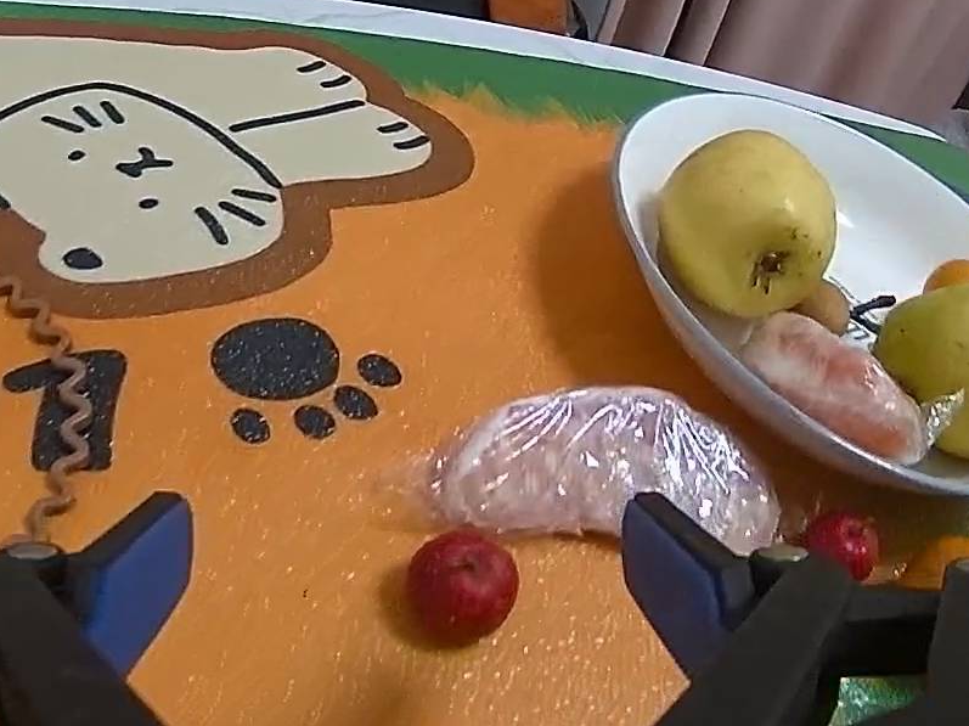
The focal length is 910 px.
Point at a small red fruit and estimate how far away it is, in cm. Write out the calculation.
Position in the image: (465, 577)
Edges: (412, 610), (512, 560)
Size in pixels = √((512 − 412)² + (610 − 560)²) = 112 px
True size ≈ 2.6 cm
Depth = focal length × true size ÷ size in pixels = 910 × 2.6 ÷ 112 = 21.1 cm
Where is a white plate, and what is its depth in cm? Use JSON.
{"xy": [903, 220], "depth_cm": 35.9}
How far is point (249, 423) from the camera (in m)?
0.242
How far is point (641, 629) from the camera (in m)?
0.219
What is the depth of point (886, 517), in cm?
26.4
